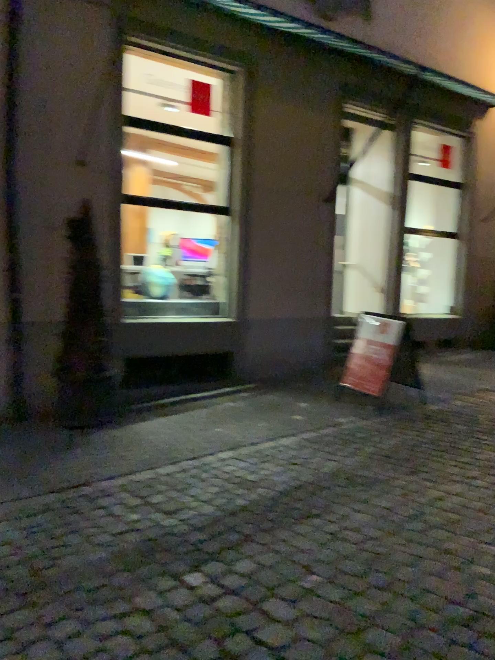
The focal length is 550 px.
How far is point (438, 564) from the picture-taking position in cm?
266

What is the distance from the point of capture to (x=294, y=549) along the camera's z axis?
2896 millimetres

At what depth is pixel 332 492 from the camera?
366cm

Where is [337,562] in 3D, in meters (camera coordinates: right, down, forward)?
(0.45, 1.19, 2.73)

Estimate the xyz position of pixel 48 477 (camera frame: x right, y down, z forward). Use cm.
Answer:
(-148, 116, 411)

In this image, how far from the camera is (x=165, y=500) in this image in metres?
3.64

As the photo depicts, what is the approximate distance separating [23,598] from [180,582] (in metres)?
0.72

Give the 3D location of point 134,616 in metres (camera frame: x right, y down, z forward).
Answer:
(-0.48, 1.26, 2.36)

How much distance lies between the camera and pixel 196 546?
2.98m

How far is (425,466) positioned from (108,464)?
96.2 inches

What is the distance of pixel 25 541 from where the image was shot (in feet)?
10.2

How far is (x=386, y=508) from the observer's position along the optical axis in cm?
336

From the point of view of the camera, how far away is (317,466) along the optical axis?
419cm

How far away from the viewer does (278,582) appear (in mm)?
2578
